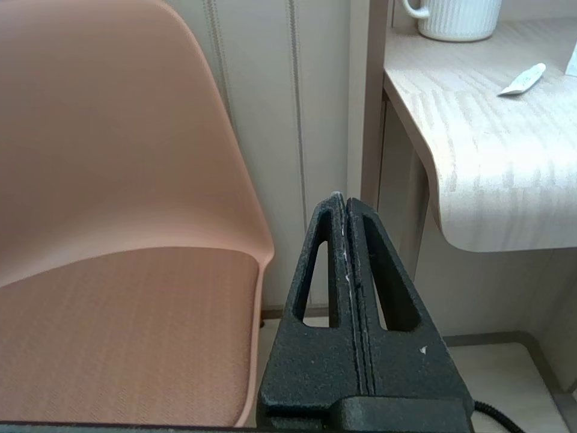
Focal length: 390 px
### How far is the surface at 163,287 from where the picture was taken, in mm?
Estimated at 562 millimetres.

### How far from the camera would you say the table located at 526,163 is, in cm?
Approximately 22.5 centimetres.

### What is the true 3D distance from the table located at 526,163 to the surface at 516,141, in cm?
It's about 3.7 centimetres.

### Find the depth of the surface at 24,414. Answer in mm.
I'd estimate 450 millimetres.

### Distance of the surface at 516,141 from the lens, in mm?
Looks like 254 millimetres.

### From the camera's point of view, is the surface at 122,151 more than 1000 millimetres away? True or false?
False.

